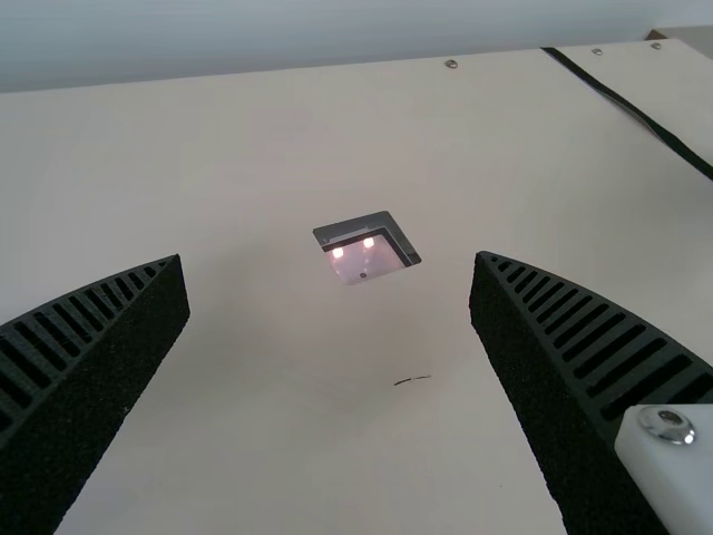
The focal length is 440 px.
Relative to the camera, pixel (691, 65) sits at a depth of 0.627 m.
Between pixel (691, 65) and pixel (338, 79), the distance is 0.555 m.
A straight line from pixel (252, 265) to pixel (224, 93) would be 0.187 m long.
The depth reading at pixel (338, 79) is 0.424 m.
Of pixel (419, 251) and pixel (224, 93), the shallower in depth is pixel (419, 251).
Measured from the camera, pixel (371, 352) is 0.253 m away.
